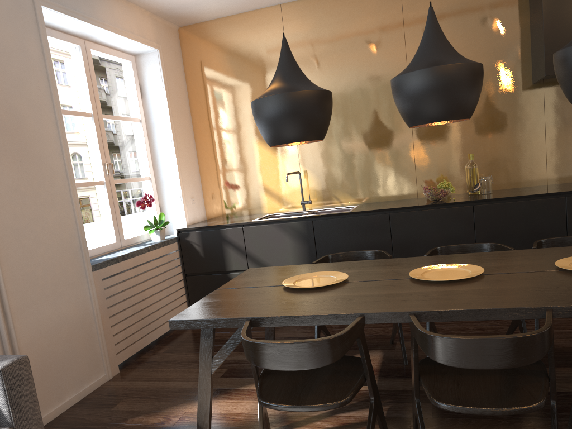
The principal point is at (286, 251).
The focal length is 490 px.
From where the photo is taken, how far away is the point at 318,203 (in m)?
4.79

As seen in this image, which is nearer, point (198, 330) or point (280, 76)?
point (280, 76)

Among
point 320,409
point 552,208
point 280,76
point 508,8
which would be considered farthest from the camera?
point 508,8

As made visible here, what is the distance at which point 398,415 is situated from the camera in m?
2.49

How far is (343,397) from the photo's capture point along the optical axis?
193cm

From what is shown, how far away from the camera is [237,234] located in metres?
4.32

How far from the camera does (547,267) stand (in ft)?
7.71

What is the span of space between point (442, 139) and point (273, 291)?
8.57ft

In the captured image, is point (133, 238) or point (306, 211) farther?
point (306, 211)

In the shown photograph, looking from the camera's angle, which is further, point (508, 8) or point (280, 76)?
point (508, 8)

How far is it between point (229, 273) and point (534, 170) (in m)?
2.79

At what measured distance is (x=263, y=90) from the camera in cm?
473

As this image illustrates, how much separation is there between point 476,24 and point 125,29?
2.89 metres

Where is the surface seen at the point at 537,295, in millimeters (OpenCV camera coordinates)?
(989, 174, 1945)

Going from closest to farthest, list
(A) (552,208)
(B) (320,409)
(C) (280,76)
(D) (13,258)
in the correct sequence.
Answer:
1. (B) (320,409)
2. (C) (280,76)
3. (D) (13,258)
4. (A) (552,208)

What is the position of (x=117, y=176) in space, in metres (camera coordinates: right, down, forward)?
(-16.46, -7.34, 48.11)

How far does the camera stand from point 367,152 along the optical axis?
4574 millimetres

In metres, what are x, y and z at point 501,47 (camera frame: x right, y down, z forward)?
(1.80, -1.70, 4.11)

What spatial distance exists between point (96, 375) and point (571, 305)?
287cm

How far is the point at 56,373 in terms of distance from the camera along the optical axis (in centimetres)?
301

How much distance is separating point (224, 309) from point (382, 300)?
74cm

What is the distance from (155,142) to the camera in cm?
462

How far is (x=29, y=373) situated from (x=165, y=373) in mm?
1393
